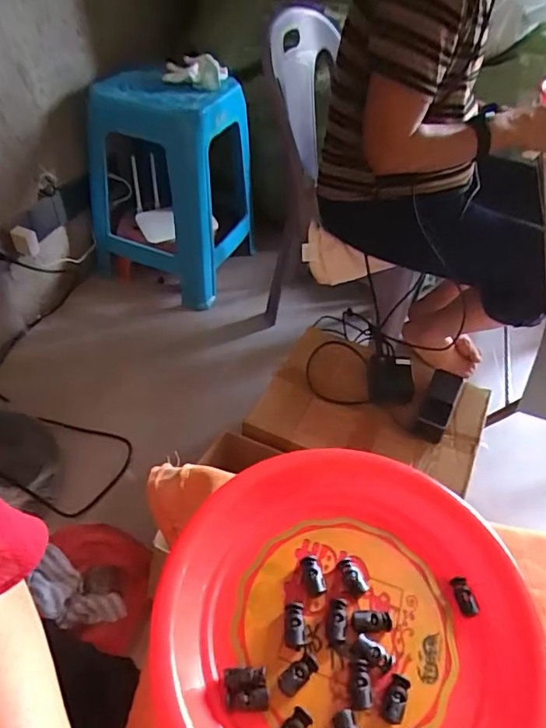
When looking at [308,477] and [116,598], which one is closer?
[308,477]

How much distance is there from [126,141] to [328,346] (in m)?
0.70

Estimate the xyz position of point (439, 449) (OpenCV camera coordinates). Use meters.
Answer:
(0.283, 0.146, 0.884)

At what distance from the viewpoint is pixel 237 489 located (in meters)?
0.41

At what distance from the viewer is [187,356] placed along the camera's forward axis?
4.071ft

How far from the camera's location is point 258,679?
33.3 centimetres

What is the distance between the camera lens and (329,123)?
99.2 centimetres

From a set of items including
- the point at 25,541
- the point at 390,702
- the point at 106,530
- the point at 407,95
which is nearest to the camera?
the point at 25,541

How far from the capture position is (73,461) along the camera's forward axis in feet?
3.65

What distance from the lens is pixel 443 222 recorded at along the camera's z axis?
90.6 cm

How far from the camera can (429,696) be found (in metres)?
0.34

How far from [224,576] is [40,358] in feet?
3.16

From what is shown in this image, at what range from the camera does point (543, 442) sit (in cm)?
111.1

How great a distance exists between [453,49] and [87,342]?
3.111 feet

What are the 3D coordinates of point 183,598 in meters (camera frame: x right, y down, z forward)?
(-0.062, 0.163, 0.361)

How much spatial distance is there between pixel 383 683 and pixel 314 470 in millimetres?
156

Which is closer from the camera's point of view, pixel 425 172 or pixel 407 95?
pixel 407 95

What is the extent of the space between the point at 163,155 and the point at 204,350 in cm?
45.2

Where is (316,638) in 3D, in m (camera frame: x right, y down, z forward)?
(0.030, 0.189, 0.357)

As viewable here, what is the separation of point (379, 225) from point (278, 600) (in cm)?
75.0

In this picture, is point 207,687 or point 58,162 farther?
point 58,162

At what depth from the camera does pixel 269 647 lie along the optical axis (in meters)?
0.35

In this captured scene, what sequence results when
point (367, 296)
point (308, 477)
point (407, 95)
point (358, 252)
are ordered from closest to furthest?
point (308, 477) → point (407, 95) → point (358, 252) → point (367, 296)
